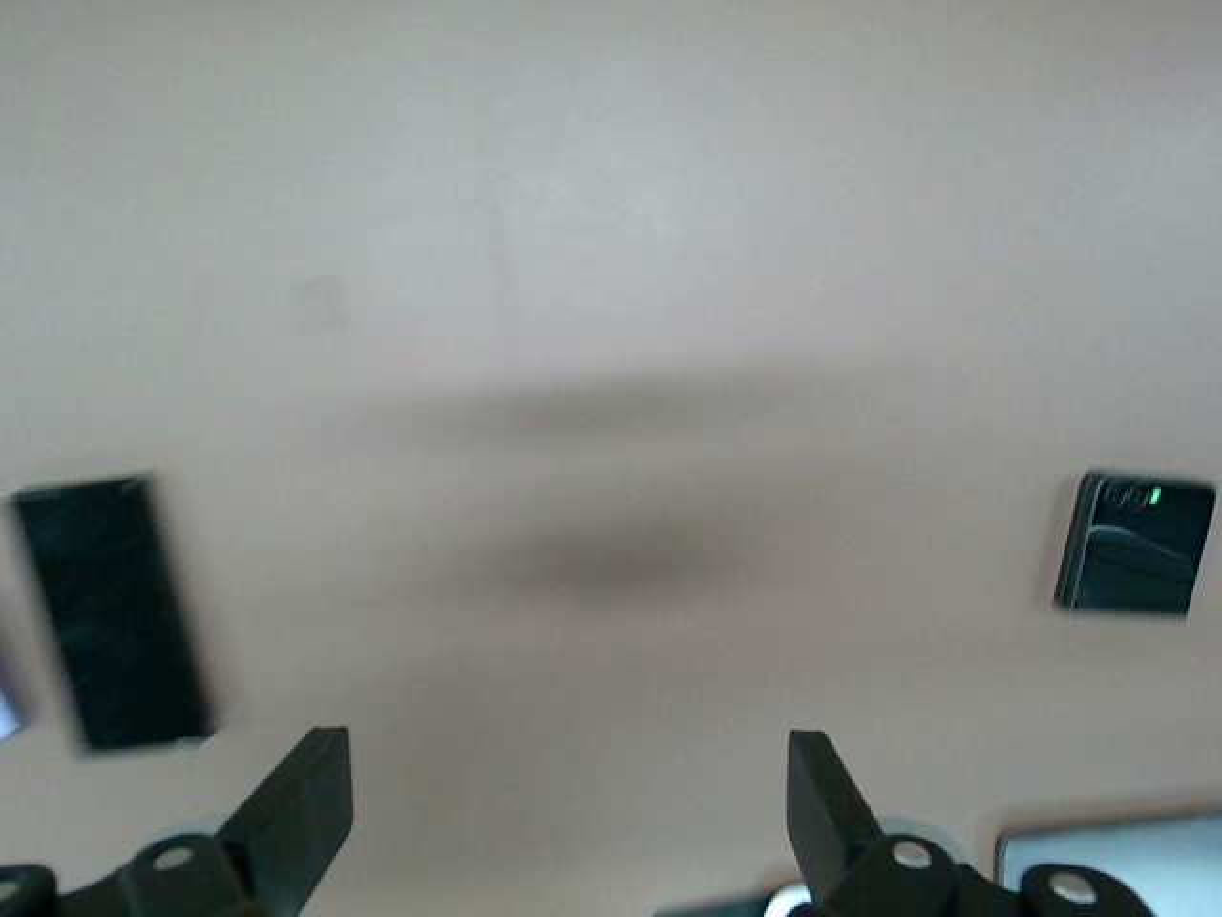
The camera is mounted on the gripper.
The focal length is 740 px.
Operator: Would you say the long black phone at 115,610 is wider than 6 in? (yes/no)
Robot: No.
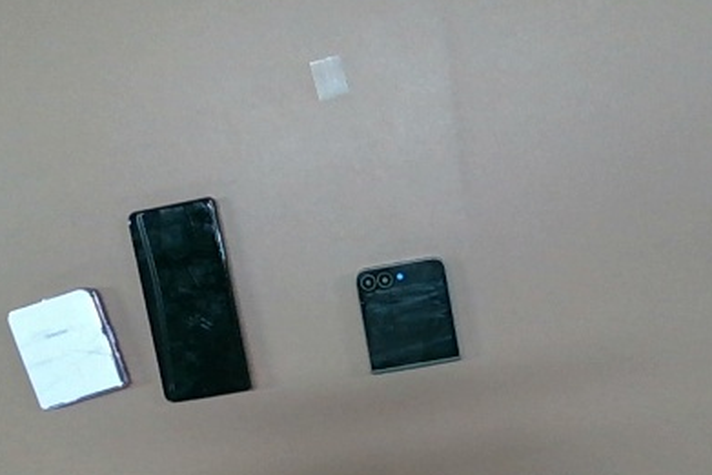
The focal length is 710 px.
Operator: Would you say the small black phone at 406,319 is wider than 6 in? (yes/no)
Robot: No.
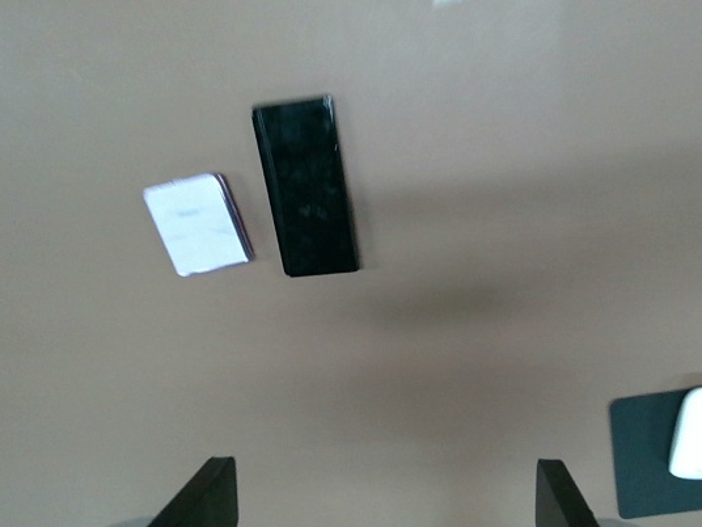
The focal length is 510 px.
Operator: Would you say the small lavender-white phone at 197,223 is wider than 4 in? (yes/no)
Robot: No.
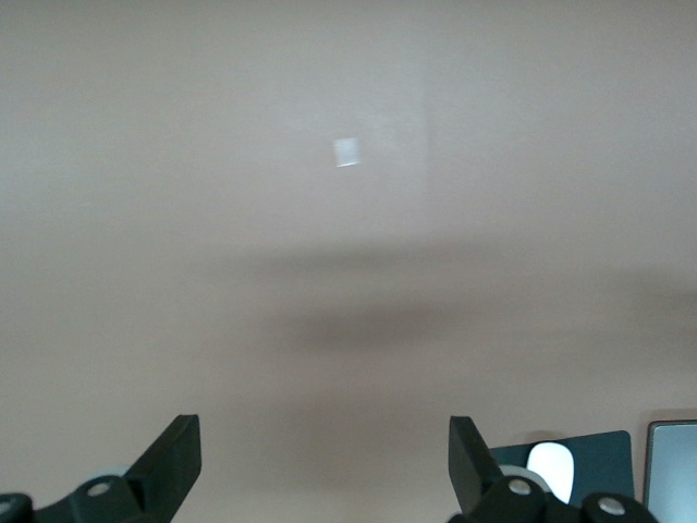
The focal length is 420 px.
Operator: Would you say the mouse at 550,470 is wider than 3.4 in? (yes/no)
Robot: No.
